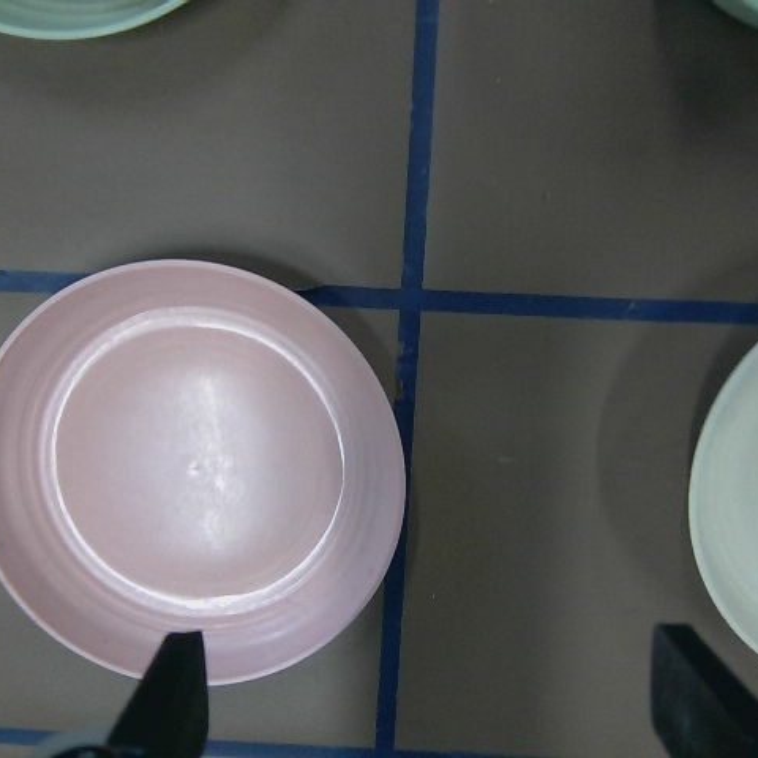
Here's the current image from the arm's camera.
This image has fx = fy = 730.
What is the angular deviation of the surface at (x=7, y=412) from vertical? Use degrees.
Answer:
63
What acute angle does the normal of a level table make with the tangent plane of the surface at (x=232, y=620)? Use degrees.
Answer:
67
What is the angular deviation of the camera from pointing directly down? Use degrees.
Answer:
11
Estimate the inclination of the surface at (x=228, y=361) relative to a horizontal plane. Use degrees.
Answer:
4
